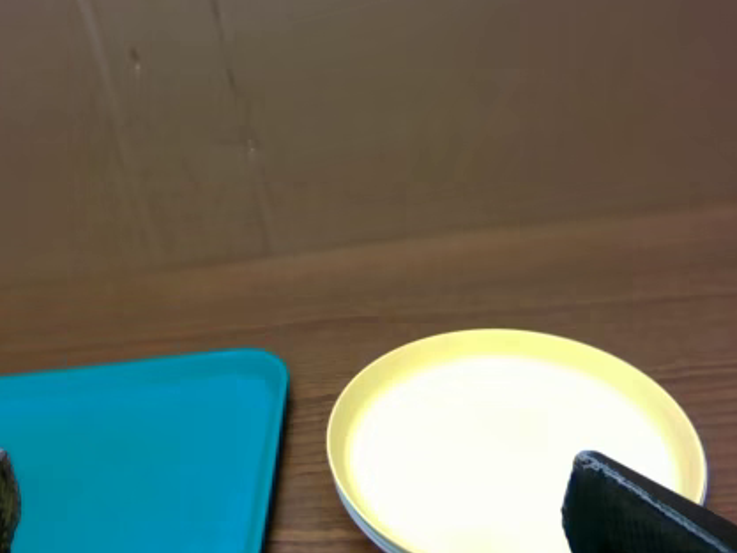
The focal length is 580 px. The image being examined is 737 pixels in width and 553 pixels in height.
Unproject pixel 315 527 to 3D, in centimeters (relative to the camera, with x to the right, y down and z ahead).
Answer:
(-2.9, 13.5, 30.8)

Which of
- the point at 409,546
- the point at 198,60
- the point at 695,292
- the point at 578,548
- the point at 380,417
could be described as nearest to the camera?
the point at 578,548

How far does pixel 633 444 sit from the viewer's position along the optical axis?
0.323 meters

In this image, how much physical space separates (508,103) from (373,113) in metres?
0.127

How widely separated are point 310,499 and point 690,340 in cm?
27.3

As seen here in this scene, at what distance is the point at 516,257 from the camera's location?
0.552m

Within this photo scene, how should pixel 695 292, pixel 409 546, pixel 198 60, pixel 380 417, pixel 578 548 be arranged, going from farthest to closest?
pixel 198 60 → pixel 695 292 → pixel 380 417 → pixel 409 546 → pixel 578 548

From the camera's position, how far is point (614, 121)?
1.874ft

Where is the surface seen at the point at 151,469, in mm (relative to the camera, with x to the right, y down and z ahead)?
(-143, 126, 360)

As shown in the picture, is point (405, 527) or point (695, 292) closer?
point (405, 527)

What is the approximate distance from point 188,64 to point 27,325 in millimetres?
327

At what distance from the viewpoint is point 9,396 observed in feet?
1.478

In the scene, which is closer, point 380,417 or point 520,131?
point 380,417

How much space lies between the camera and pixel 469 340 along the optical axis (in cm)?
39.4

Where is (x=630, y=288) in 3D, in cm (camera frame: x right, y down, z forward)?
(20.0, 0.9, 47.7)

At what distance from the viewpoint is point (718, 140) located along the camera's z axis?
0.574m

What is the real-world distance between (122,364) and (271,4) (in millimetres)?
361

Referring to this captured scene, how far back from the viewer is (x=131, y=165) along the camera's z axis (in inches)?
24.16

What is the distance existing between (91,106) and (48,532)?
445 mm

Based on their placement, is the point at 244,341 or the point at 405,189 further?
the point at 405,189

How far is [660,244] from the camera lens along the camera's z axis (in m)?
0.533

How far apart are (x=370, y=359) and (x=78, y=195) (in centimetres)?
42.1

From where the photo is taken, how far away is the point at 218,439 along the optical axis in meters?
0.379
